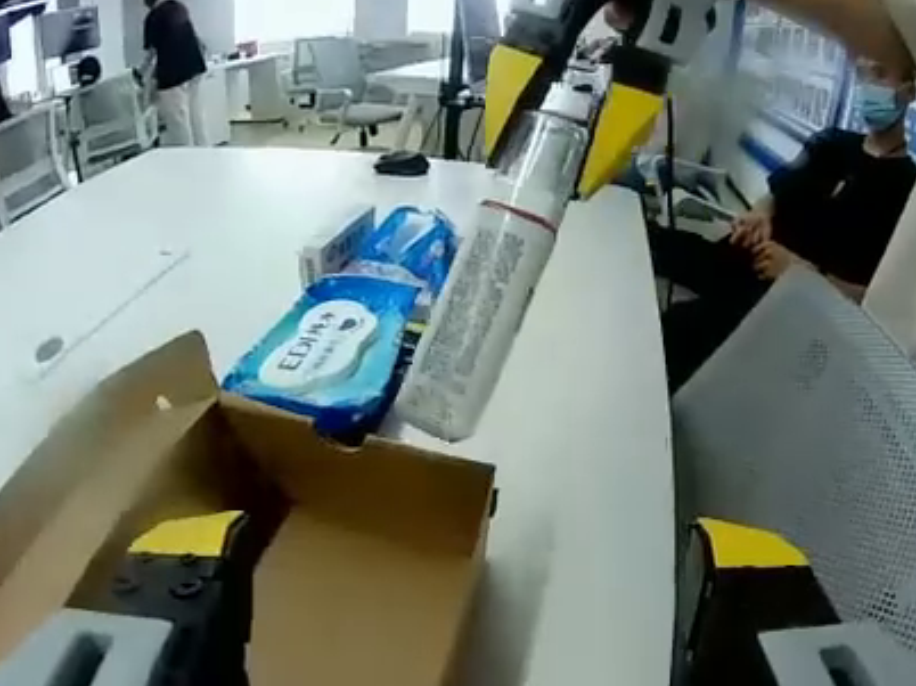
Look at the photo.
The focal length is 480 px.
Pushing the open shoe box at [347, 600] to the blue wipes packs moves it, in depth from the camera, farther
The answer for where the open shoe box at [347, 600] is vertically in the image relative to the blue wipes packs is down.
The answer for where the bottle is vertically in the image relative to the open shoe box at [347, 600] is up.
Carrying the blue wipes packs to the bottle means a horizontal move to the right in the frame.
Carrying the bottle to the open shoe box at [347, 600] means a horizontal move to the left in the frame.
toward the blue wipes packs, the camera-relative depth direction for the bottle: farther
